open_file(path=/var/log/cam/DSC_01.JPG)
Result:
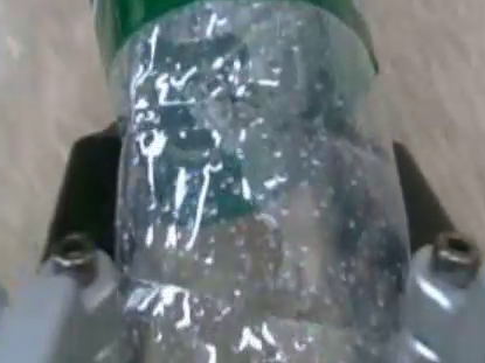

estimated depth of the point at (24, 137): 0.201 metres
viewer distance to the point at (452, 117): 0.164 metres
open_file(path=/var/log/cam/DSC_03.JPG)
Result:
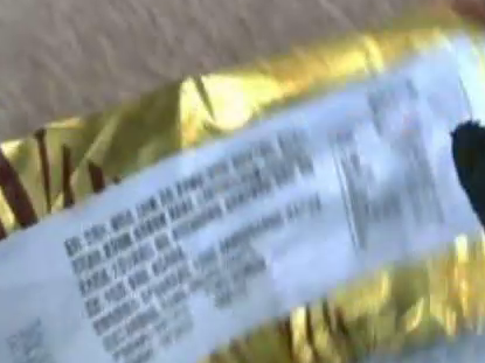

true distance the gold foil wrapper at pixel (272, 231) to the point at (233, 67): 0.033 metres
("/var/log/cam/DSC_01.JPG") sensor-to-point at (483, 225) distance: 0.153 metres
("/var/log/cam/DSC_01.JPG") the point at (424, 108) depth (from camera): 0.167 metres
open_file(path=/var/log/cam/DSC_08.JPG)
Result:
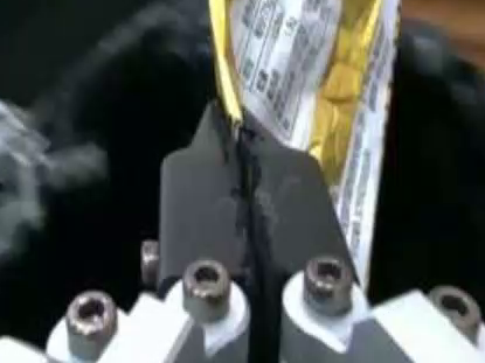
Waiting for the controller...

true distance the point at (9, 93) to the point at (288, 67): 0.650 metres
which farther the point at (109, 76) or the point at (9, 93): the point at (9, 93)
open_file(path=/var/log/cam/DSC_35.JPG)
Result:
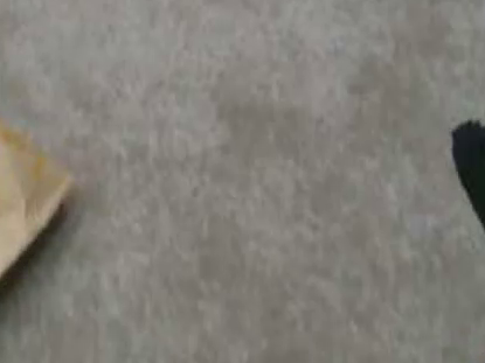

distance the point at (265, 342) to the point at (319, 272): 0.039 metres
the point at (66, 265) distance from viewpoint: 0.313 metres
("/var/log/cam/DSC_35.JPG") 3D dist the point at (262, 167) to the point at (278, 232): 0.038 metres
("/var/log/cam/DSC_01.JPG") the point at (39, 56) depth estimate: 0.213 metres
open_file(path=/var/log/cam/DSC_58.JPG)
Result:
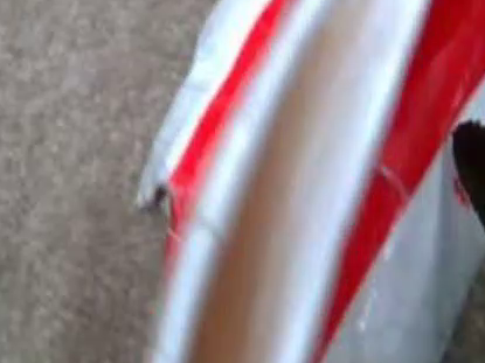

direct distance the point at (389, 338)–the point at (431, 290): 0.012 metres
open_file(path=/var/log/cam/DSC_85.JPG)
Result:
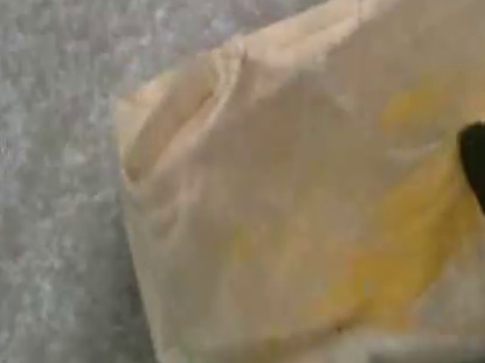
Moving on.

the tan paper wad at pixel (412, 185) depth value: 0.128 metres
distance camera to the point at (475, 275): 0.127 metres
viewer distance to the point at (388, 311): 0.126 metres
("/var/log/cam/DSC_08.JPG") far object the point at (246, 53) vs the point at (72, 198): the point at (72, 198)
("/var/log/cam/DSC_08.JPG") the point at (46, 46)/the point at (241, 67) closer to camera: the point at (241, 67)
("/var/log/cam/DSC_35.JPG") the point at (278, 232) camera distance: 0.308 metres
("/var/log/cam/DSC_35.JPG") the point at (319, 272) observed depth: 0.293 metres
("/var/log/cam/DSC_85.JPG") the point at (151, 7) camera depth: 0.188 metres
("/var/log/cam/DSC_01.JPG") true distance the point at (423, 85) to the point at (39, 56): 0.139 metres
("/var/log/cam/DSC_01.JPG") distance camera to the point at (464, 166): 0.159 metres
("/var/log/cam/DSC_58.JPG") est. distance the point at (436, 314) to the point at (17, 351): 0.098 metres
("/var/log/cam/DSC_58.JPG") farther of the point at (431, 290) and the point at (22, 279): the point at (22, 279)
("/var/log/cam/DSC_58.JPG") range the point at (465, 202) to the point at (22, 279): 0.108 metres
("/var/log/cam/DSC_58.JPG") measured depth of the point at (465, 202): 0.129 metres
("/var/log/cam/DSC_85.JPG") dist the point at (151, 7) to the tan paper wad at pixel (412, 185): 0.101 metres
